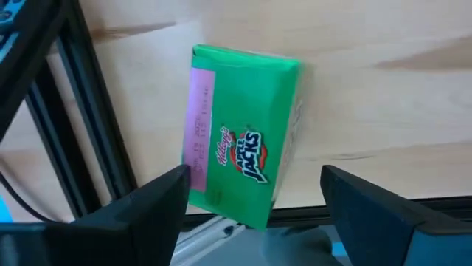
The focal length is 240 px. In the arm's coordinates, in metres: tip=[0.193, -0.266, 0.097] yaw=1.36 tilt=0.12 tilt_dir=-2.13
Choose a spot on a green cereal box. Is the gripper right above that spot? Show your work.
Green cereal box: at (240, 137)
Where the gripper would land: (259, 177)
Error right in the image ≈ -0.009 m
Error up in the image ≈ 0.021 m
Image right, in the arm's axes = (cos(yaw), sin(yaw)) = (cos(1.36), sin(1.36)) = (0.209, 0.978)
Image up, in the arm's axes = (-sin(yaw), cos(yaw)) = (-0.978, 0.209)
Move = error right × image right + error up × image up = -0.009 × (0.209, 0.978) + 0.021 × (-0.978, 0.209) = (-0.022, -0.004) m
New position = tip + move = (0.193, -0.266) + (-0.022, -0.004) = (0.171, -0.270) m
Distance to move = √((-0.022)² + (-0.004)²) = 0.022 m
Lined up (within 0.02 m)? 0.022 ≥ 0.02, so no
